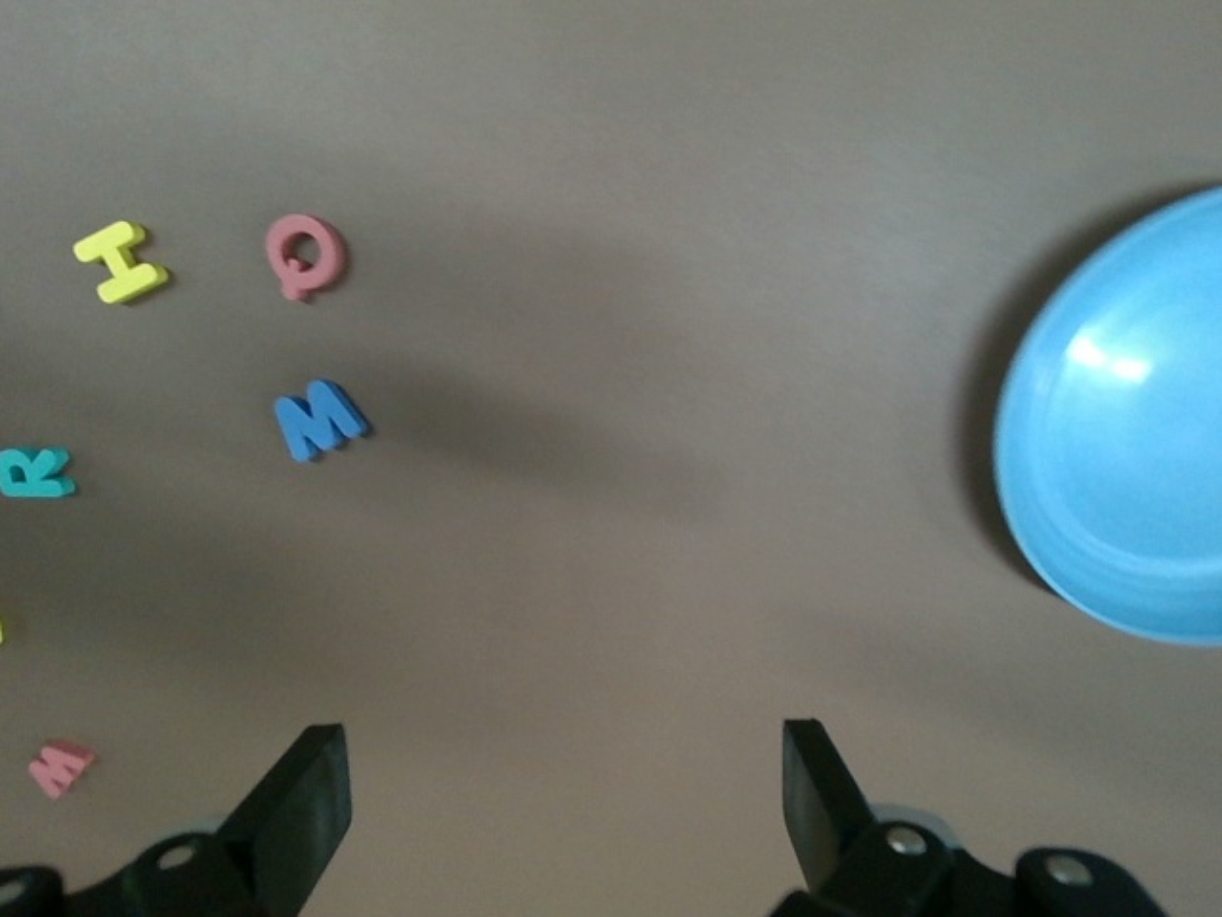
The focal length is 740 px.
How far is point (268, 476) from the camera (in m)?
0.369
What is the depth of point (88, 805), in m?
0.434
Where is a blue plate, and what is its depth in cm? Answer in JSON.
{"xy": [1110, 411], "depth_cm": 32.6}
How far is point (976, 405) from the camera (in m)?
0.334
